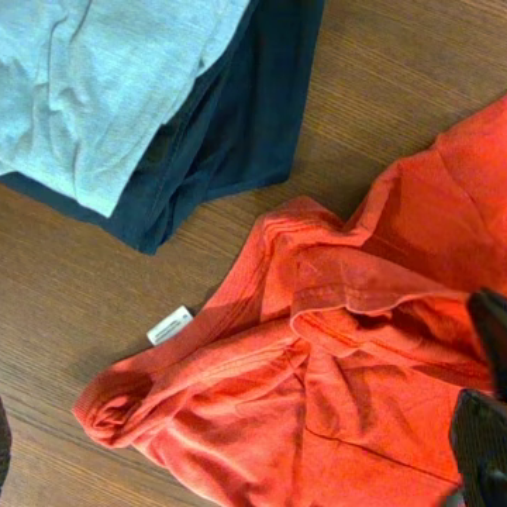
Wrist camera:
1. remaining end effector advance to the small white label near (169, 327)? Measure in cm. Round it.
Estimated 19 centimeters.
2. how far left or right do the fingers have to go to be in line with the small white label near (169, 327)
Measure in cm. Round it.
Close to 4 centimeters to the left.
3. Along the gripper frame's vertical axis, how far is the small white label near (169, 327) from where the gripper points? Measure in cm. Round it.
It's 11 centimeters down in the gripper's frame.
